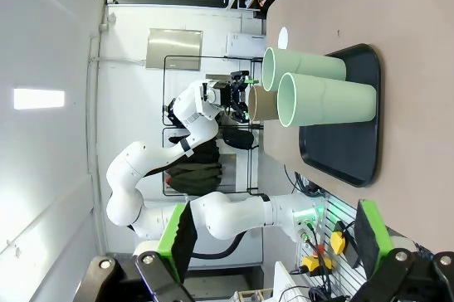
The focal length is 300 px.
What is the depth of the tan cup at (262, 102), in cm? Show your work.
Real size ≈ 7.5 cm
Edges: (261, 86), (264, 120)
Size in pixels = √((264 - 261)² + (120 - 86)²) = 34 px
Distance from the camera = focal length · real size / size in pixels = 300 · 7.5 / 34 = 66.2 cm
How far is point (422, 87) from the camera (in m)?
0.392
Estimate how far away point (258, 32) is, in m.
4.414
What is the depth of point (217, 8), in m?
4.248
